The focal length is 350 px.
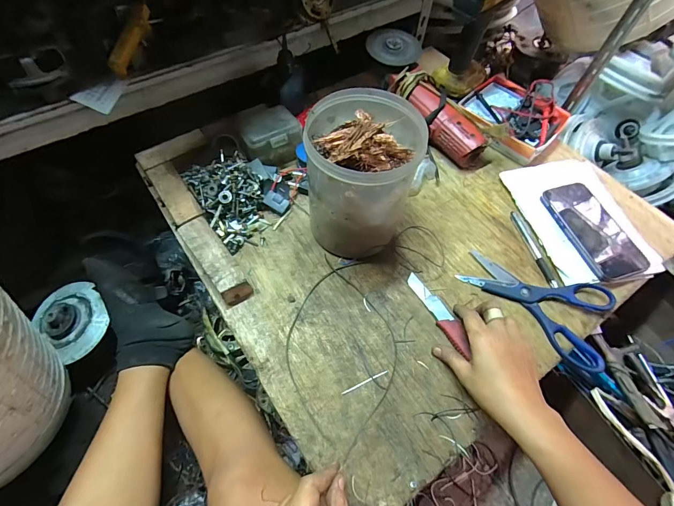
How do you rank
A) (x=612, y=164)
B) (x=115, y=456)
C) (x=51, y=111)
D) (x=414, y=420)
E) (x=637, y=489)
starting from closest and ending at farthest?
(x=414, y=420) < (x=115, y=456) < (x=51, y=111) < (x=637, y=489) < (x=612, y=164)

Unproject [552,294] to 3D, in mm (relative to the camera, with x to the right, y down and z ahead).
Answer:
(290, 55, 475)

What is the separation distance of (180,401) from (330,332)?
28.0cm

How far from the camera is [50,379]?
51.1 centimetres

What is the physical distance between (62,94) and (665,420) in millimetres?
1053

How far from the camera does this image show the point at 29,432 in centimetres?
48.1

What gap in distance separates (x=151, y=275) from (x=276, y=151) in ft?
1.133

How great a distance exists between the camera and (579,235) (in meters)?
0.517

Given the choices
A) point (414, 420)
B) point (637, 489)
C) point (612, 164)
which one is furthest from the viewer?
point (612, 164)

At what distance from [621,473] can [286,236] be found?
0.685 m

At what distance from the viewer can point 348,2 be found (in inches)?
29.29

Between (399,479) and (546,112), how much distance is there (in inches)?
24.37

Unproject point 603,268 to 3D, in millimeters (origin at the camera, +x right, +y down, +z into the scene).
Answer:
(367, 21, 486)

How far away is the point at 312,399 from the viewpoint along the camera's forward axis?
41.2 cm

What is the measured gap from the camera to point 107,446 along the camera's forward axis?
45.8 centimetres

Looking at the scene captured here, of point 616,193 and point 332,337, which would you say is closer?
point 332,337

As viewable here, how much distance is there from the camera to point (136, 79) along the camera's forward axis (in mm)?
539

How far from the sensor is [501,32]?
0.899 metres

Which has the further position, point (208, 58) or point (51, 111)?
point (208, 58)

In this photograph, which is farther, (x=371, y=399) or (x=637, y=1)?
(x=637, y=1)

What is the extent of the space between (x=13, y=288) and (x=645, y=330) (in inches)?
47.69

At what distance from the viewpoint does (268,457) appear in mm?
446

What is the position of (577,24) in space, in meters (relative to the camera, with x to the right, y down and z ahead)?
(0.452, -0.429, 0.662)
